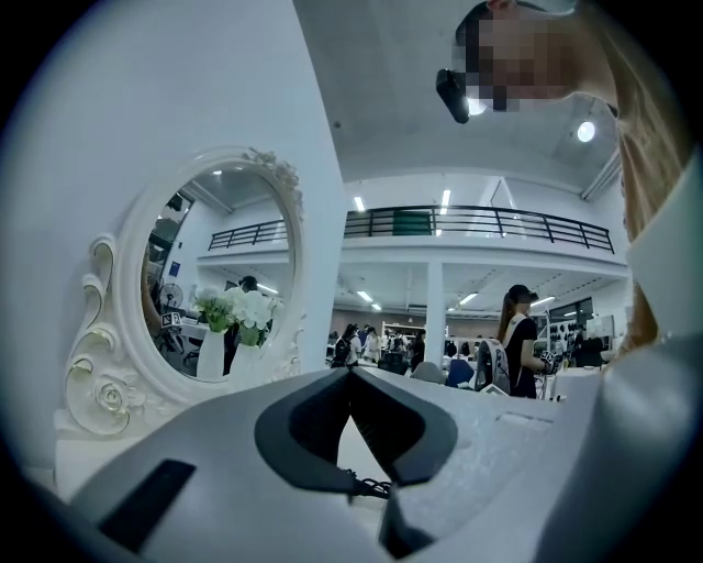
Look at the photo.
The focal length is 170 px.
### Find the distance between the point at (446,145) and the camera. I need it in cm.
The point at (446,145) sits about 289 cm away.

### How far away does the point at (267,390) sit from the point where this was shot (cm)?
Depth: 7 cm.

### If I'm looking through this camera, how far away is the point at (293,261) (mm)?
603 mm from the camera.

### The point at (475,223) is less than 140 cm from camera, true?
No.

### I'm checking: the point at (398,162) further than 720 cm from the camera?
No.

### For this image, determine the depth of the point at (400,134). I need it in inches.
The depth is 118 in.

